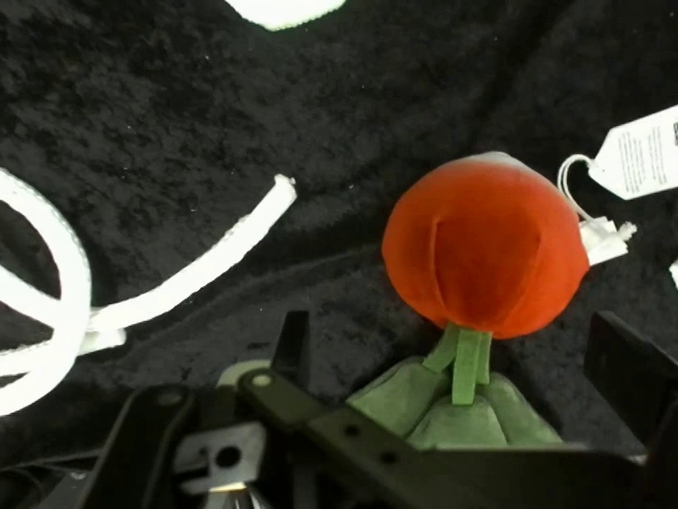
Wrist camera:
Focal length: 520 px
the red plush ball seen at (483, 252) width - 77 mm
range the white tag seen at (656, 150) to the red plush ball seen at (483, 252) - 109 mm
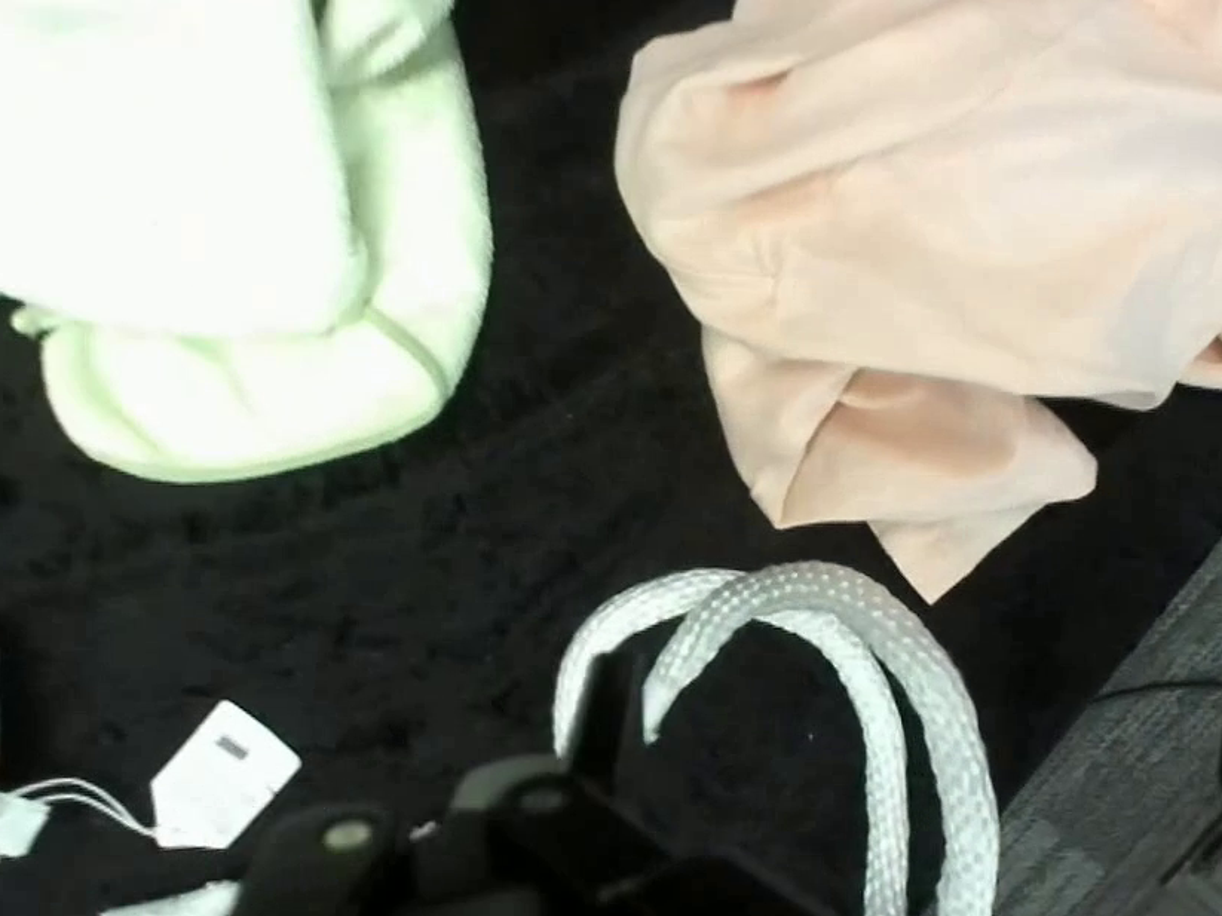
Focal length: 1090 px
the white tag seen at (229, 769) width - 34 mm
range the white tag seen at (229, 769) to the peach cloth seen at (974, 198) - 292 mm
